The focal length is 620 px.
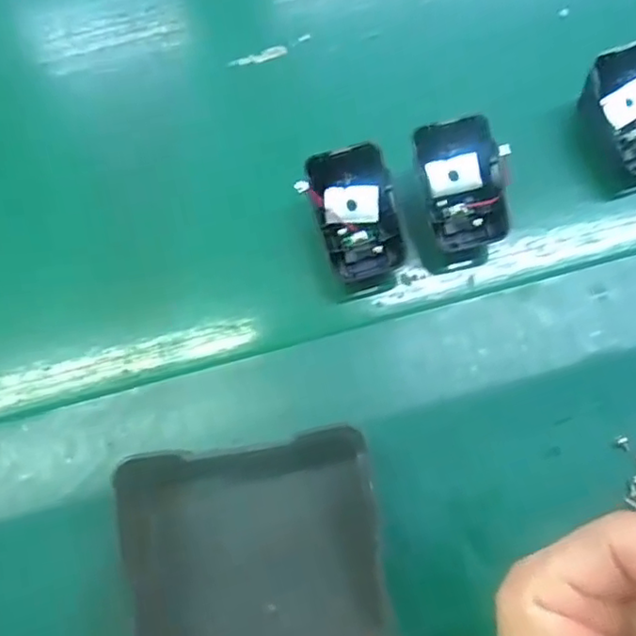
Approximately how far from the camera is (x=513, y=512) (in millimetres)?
306

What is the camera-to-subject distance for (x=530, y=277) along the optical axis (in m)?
0.346

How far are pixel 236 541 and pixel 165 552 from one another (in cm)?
3.5

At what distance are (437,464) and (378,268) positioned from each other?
10.9 centimetres

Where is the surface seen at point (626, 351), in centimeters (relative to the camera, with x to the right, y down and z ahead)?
(16.1, 1.7, 32.3)

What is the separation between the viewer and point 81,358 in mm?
345

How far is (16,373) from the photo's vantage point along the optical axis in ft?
1.125

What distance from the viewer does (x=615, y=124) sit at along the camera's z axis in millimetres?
347

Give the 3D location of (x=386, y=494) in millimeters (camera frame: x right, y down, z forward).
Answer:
(34, 89, 310)

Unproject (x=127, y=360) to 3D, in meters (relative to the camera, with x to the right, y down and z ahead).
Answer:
(-0.106, 0.024, 0.342)

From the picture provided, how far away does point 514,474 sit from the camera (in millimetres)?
310

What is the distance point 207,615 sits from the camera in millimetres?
300

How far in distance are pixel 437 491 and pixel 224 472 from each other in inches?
4.25

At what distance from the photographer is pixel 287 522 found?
0.310 metres

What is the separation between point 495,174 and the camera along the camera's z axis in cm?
33.6

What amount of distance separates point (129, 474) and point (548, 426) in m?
0.213

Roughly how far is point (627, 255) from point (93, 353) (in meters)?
0.301

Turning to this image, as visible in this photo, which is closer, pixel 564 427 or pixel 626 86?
pixel 564 427

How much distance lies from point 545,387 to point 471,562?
0.096 meters
